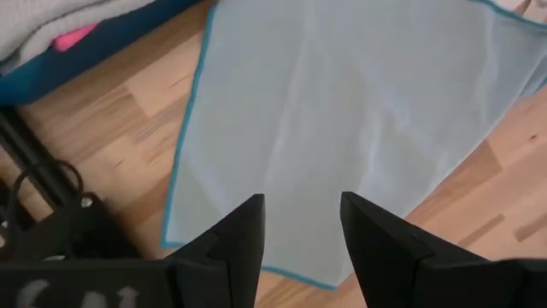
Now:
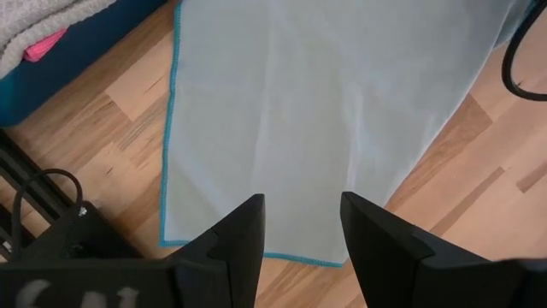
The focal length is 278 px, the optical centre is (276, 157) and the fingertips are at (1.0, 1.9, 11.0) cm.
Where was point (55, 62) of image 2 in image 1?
[81, 51]
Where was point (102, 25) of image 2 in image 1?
[133, 19]
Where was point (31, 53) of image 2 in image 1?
[60, 42]
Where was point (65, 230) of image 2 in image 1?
[68, 220]
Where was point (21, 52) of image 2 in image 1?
[50, 40]
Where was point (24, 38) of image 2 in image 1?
[55, 27]
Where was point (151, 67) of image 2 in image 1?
[177, 64]
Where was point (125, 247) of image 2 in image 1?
[126, 244]
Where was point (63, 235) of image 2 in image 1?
[66, 225]
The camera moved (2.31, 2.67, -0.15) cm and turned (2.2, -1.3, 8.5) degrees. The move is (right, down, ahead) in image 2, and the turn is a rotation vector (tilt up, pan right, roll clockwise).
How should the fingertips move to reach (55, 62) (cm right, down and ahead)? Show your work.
Same point in image 1: (81, 51)
Lens distortion: small
Corrected for the turn = (81, 51) rotated by (-2.2, 1.3, -8.5) degrees = (80, 93)
Parallax in y = 93 - 62 = 31 px
Pixels from centre = 93 - 157 = -64 px
Depth = (focal length * move down - pixels from centre * move ahead) / parallax = (278 * 2.67 - (-64) * (-0.15)) / 31 = (742.26 - 9.6) / 31 = 732.66 / 31 = 23.6 cm
Right of the camera: about -19.0 cm
Down from the camera: about -8.1 cm
From the fingertips = (right, down, depth) - fingertips = (-19.0, -8.1, 23.6) - (1.0, 1.9, 11.0) = (-20.0, -10.0, 12.6) cm
If I closed now, would that point be between the fingertips? no
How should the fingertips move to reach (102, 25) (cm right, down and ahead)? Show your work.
Same point in image 1: (133, 19)
Lens distortion: small
Corrected for the turn = (133, 19) rotated by (-2.2, 1.3, -8.5) degrees = (126, 55)
Parallax in y = 55 - 25 = 30 px
Pixels from centre = 55 - 157 = -102 px
Depth = (focal length * move down - pixels from centre * move ahead) / parallax = (278 * 2.67 - (-102) * (-0.15)) / 30 = (742.26 - 15.3) / 30 = 726.96 / 30 = 24.2 cm
Right of the camera: about -15.4 cm
Down from the camera: about -11.6 cm
From the fingertips = (right, down, depth) - fingertips = (-15.4, -11.6, 24.2) - (1.0, 1.9, 11.0) = (-16.4, -13.5, 13.2) cm
If I closed now, would that point be between the fingertips? no
